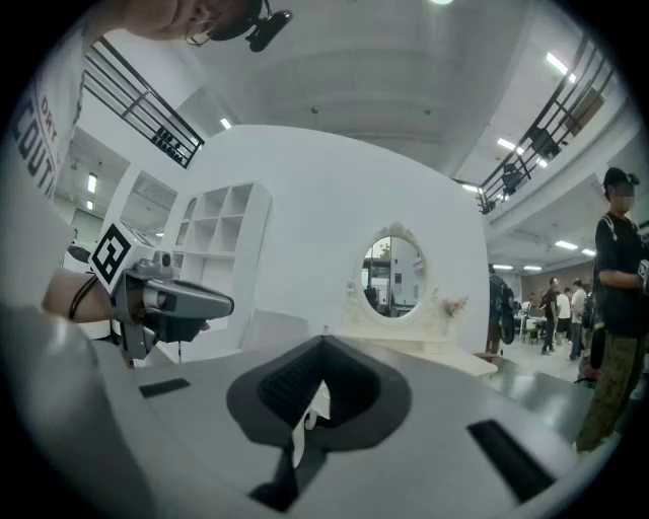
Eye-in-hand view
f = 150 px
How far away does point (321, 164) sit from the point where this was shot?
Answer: 131.7 cm
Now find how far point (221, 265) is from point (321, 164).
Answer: 135.6 cm
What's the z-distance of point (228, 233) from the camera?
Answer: 116.8 cm
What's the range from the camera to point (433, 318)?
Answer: 86.2 cm
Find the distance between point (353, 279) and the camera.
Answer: 101.2 cm
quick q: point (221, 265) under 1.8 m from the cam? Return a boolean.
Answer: true
